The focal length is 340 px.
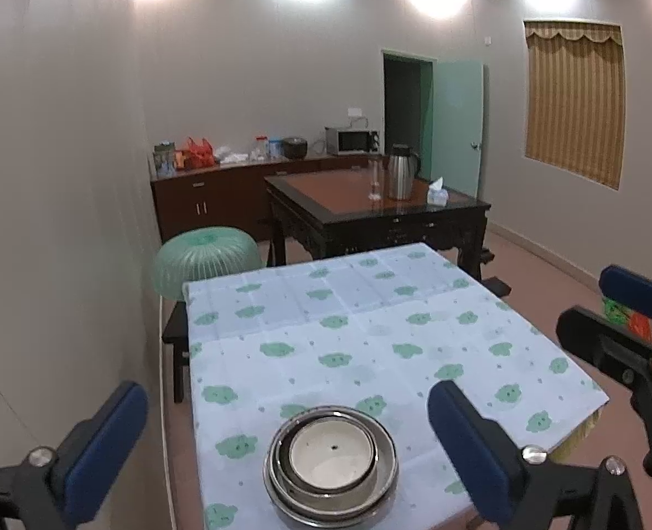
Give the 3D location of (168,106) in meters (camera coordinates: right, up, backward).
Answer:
(-1.434, 1.530, -2.704)

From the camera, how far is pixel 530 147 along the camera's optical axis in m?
2.929

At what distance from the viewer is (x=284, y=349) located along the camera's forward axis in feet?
2.252

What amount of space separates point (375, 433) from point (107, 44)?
185.5 centimetres

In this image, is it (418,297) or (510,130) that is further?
(510,130)

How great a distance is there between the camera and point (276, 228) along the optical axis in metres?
2.159

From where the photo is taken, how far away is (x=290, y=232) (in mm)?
1782

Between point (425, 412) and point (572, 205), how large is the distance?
319.1cm

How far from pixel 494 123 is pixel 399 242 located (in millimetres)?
2827

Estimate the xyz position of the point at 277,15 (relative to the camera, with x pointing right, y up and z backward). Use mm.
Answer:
(-407, 2567, -2756)

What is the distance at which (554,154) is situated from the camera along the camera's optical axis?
2.687 meters

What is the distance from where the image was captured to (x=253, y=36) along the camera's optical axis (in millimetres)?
2766

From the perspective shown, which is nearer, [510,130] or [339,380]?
[339,380]

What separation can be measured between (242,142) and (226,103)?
43.8cm

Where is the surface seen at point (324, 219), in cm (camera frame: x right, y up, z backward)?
(-0.4, 18.2, -135.3)

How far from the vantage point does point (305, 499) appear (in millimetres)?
328

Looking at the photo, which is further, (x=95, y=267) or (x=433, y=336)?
(x=95, y=267)

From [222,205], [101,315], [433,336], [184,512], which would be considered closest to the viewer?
[433,336]

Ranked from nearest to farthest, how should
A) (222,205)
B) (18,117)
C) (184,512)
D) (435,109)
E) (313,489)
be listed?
(313,489), (18,117), (184,512), (222,205), (435,109)

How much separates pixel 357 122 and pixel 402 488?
3.700 metres

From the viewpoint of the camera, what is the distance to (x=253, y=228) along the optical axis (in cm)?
317.1

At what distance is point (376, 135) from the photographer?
11.105 ft

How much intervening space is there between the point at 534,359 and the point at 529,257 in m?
2.987
